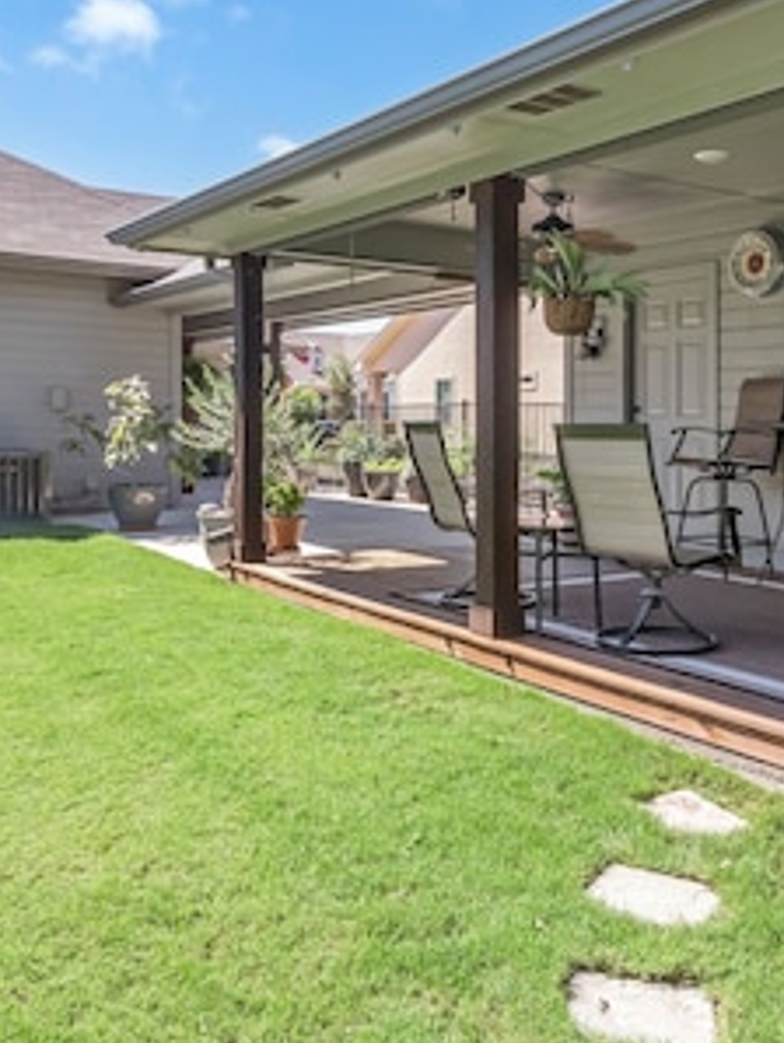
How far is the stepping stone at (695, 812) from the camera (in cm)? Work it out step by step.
Opposite edges: (649, 799), (742, 830)
Actual size ≈ 30.4 cm
Size in the image = √((742 - 649)² + (830 - 799)²) = 98 px
Focal length ≈ 1080 px
Distance from the camera = focal length · actual size / size in the image = 1080 · 30.4 / 98 = 335.0 cm
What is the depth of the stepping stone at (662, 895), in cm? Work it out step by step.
Opposite edges: (590, 883), (718, 913)
Actual size ≈ 34.5 cm
Size in the image = √((718 - 590)² + (913 - 883)²) = 131 px
Distance from the camera = focal length · actual size / size in the image = 1080 · 34.5 / 131 = 284.4 cm
